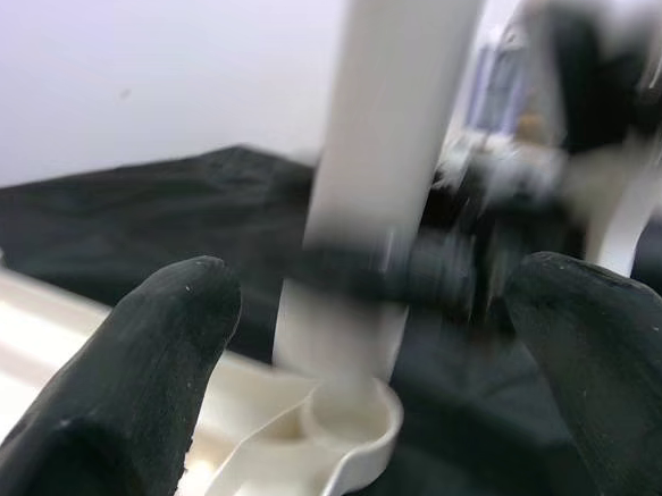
> Kindly provide the distance between pixel (x=597, y=440) and pixel (x=194, y=406). [metres]
0.067 m
> Which sits in front relative to the camera, pixel (x=476, y=184) or pixel (x=601, y=304)?
Pixel (x=601, y=304)
> How far does pixel (x=472, y=200) lie from the point of view of this shot, in metres?
0.162 m
> What's the z-distance of pixel (x=57, y=389) from the camera, in metres?
0.057 m
